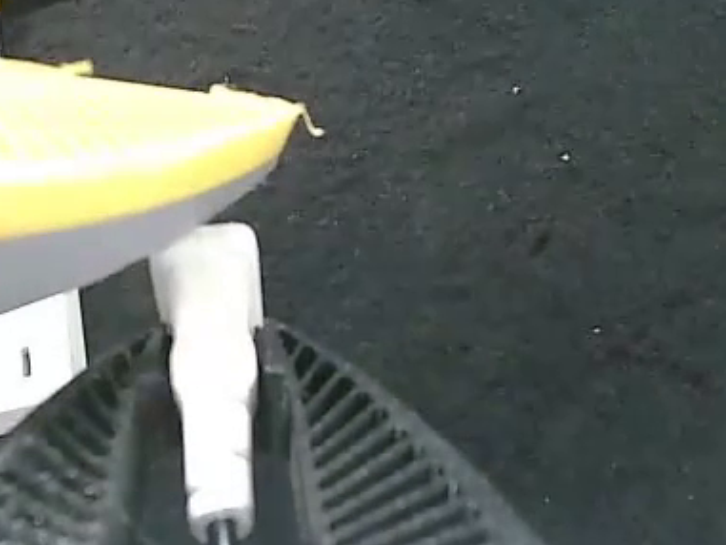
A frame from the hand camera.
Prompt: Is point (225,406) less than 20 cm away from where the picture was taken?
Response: Yes.

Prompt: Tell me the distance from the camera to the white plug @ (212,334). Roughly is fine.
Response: Approximately 12 cm.

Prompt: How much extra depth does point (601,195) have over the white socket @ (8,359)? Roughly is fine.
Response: Approximately 4 cm.

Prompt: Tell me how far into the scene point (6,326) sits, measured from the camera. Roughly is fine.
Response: Approximately 18 cm.

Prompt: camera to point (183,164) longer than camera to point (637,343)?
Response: No.

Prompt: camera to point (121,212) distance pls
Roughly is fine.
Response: Approximately 9 cm.

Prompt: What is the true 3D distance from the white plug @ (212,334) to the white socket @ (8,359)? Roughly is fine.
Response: Approximately 8 cm.

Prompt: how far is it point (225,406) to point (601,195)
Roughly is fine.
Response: Approximately 13 cm.

